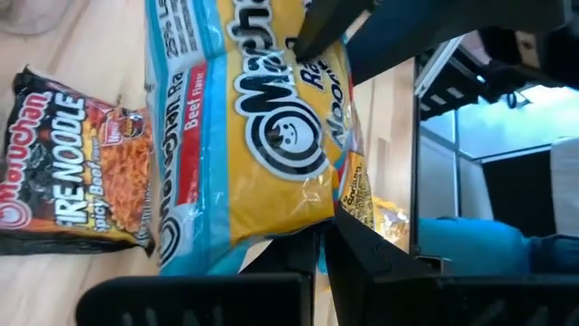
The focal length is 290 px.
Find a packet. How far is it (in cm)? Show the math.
Location: (75, 193)
Edge pixels: (77, 91), (77, 253)
Size in the image = 253 - 91 = 162 px
Physical size: about 12.5 cm
Distance from the camera = focal length * physical size / size in the image = 290 * 12.5 / 162 = 22.4 cm
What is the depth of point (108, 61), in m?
0.282
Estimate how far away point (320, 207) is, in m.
0.083
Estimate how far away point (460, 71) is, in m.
0.636
